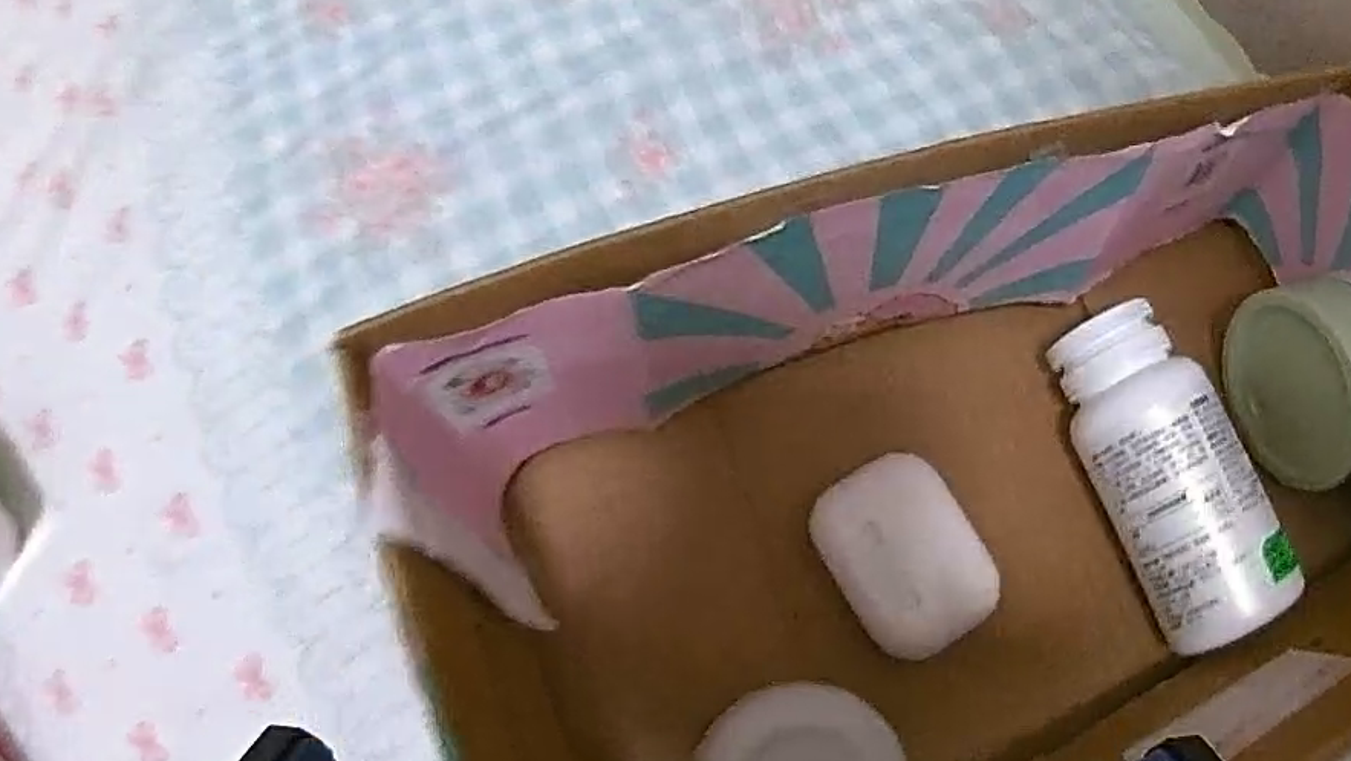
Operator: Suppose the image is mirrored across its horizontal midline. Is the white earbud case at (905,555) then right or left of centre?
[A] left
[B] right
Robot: [B]
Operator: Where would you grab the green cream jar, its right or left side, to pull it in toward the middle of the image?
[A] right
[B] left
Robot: [B]
